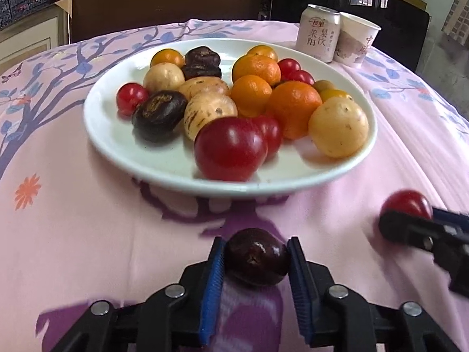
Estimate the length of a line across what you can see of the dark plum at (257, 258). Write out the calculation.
Real size: about 2.8 cm
Opposite edges: (257, 227), (257, 287)
Size in pixels = 287 - 227 = 60 px
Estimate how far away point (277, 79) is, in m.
0.220
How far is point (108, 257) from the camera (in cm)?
12.1
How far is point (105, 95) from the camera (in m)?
0.182
